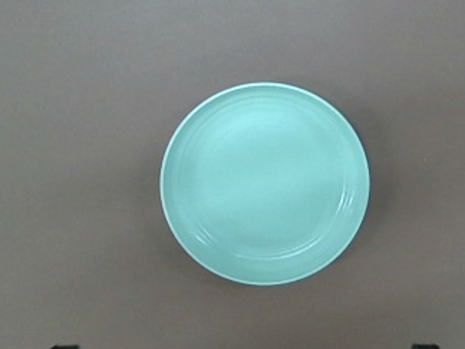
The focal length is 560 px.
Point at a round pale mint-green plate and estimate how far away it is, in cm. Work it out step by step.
Position in the image: (264, 173)
Edge pixels: (161, 184), (368, 184)
Size in the image = 368 - 161 = 207 px
True size ≈ 19.6 cm
Depth = focal length * true size / size in the image = 560 * 19.6 / 207 = 53.0 cm
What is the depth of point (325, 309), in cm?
58.0
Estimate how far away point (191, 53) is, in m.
0.527
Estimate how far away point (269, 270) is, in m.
0.550
